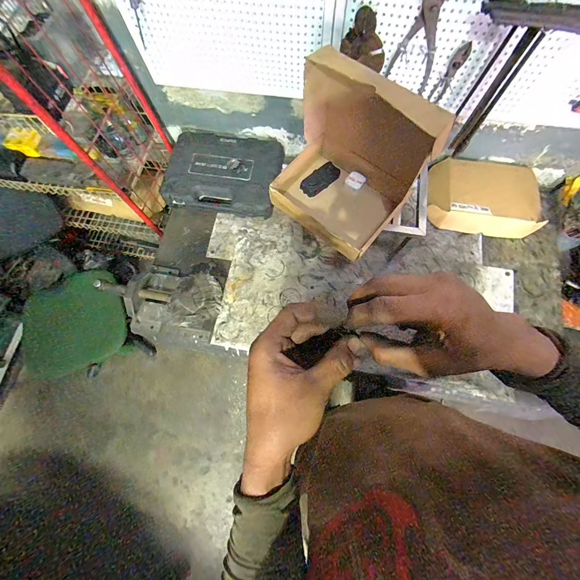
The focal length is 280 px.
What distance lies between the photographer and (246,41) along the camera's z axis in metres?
0.679

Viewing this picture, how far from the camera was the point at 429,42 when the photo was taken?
60.7cm

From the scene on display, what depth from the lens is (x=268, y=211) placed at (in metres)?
0.972

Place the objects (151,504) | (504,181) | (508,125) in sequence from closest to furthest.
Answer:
(508,125) < (504,181) < (151,504)

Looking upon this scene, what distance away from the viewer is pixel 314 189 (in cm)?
73.9

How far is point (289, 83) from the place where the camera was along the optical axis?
766mm

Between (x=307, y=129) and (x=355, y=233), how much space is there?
0.269 meters

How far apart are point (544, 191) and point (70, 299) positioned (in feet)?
6.885

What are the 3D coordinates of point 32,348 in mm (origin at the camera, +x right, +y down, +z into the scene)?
(-1231, 280, 1331)

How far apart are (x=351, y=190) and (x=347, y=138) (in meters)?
0.126

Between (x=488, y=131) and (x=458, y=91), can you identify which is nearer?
(x=458, y=91)

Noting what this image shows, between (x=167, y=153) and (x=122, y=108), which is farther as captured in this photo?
(x=167, y=153)

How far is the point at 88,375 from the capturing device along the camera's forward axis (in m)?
1.409

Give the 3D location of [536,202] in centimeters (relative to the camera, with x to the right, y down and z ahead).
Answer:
(82.9, -29.5, 93.8)

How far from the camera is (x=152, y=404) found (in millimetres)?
1401

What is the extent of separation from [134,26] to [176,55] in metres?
0.102

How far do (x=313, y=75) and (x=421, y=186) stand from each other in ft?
1.292

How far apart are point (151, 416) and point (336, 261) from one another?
1206mm

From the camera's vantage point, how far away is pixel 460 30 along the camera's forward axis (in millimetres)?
583

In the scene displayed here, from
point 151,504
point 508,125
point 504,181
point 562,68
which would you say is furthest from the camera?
point 151,504

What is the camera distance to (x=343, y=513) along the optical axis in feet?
1.063

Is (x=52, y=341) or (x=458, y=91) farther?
(x=52, y=341)

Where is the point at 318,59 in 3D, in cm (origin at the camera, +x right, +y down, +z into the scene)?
(5.1, -40.5, 49.0)
